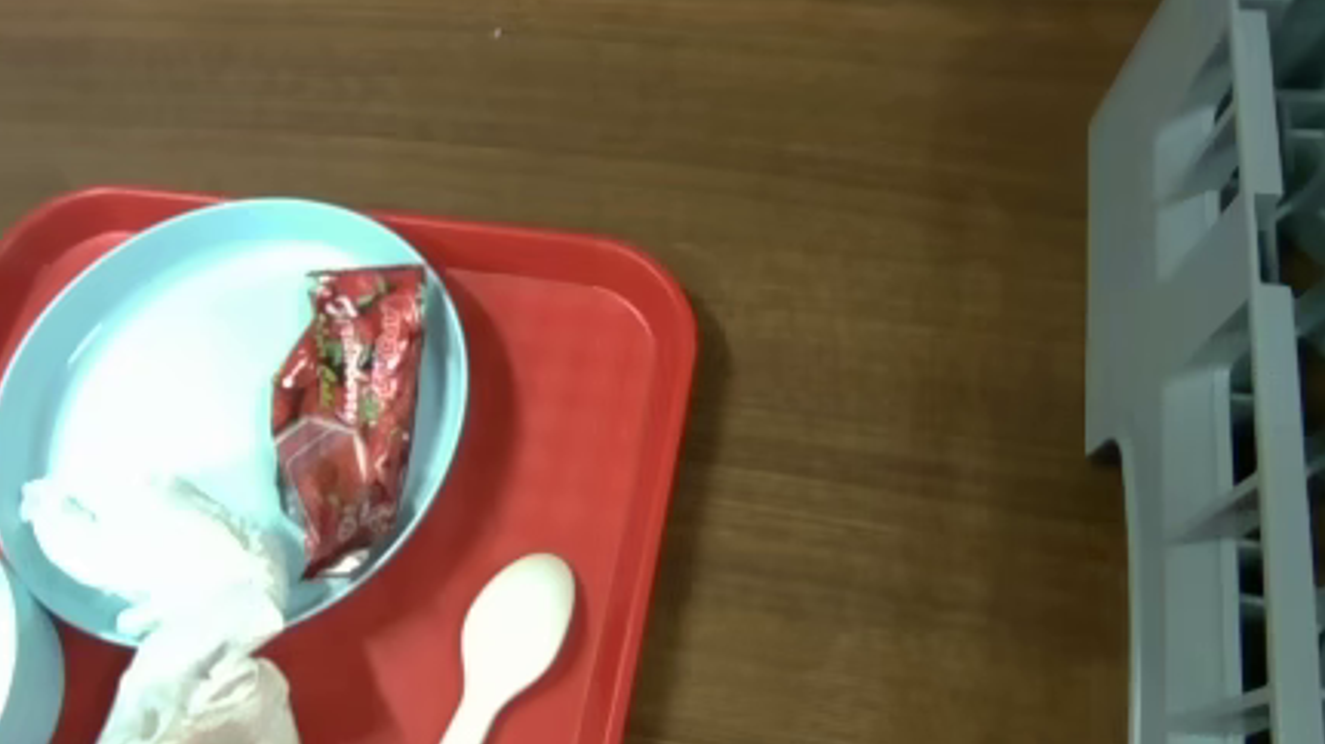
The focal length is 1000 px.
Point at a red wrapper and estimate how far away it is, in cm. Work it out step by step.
Pixel: (342, 388)
Edge pixels: (328, 566), (357, 272)
Span in the image = sqrt((357 - 328)^2 + (566 - 272)^2) = 295 px
Real span ≈ 11.2 cm
Distance from the camera = focal length * real span / span in the image = 1000 * 11.2 / 295 = 38.0 cm
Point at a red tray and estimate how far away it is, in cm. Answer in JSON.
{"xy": [576, 315], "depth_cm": 38.3}
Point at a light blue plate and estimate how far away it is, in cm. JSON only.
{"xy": [158, 342], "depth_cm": 39.9}
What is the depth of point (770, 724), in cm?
32.0
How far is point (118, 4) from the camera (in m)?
0.485
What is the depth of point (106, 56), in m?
0.472
